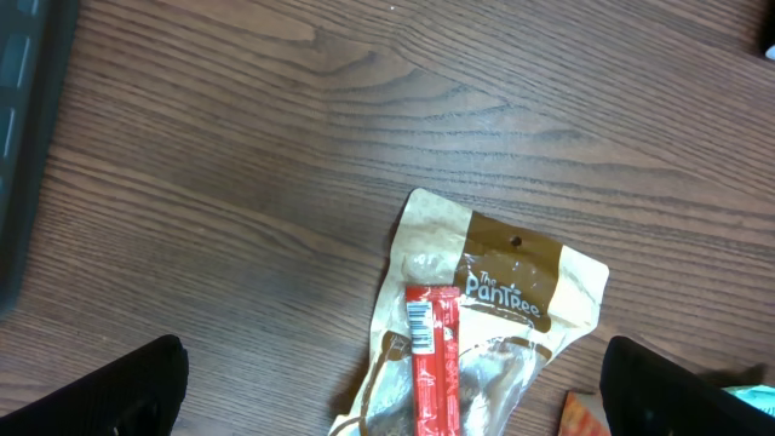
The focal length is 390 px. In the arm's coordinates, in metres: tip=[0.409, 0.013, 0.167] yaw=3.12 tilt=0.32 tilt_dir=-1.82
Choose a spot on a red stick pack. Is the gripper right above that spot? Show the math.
Red stick pack: at (431, 300)
Where the gripper would land: (368, 234)
Offset right in the image ≈ 0.039 m
Offset up in the image ≈ -0.036 m
Image right, in the arm's axes = (cos(yaw), sin(yaw)) = (cos(3.12), sin(3.12)) = (-1.000, 0.022)
Image up, in the arm's axes = (-sin(yaw), cos(yaw)) = (-0.022, -1.000)
Move = offset right · image right + offset up · image up = 0.039 · (-1.000, 0.022) + (-0.036) · (-0.022, -1.000) = (-0.038, 0.037) m
New position = tip + move = (0.409, 0.013) + (-0.038, 0.037) = (0.371, 0.050) m
Distance to move = √((-0.038)² + 0.037²) = 0.053 m
Lined up (within 0.02 m)? 0.053 ≥ 0.02, so no
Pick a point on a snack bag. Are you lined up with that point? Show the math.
Snack bag: at (528, 282)
Where the gripper would land: (368, 234)
Offset right in the image ≈ 0.104 m
Offset up in the image ≈ -0.029 m
Image right, in the arm's axes = (cos(yaw), sin(yaw)) = (cos(3.12), sin(3.12)) = (-1.000, 0.022)
Image up, in the arm's axes = (-sin(yaw), cos(yaw)) = (-0.022, -1.000)
Move = offset right · image right + offset up · image up = 0.104 · (-1.000, 0.022) + (-0.029) · (-0.022, -1.000) = (-0.103, 0.031) m
New position = tip + move = (0.409, 0.013) + (-0.103, 0.031) = (0.306, 0.044) m
Distance to move = √((-0.103)² + 0.031²) = 0.108 m
Lined up (within 0.02 m)? 0.108 ≥ 0.02, so no
